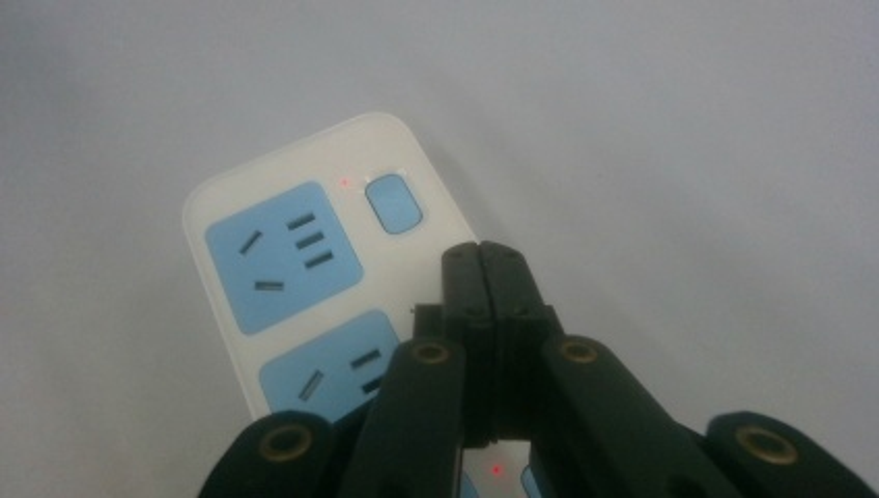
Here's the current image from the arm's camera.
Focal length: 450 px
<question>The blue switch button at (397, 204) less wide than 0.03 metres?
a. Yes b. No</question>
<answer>a</answer>
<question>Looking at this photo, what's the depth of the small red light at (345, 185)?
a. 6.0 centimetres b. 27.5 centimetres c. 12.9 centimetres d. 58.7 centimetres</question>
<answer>c</answer>
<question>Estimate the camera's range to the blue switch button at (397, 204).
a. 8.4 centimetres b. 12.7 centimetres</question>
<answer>b</answer>
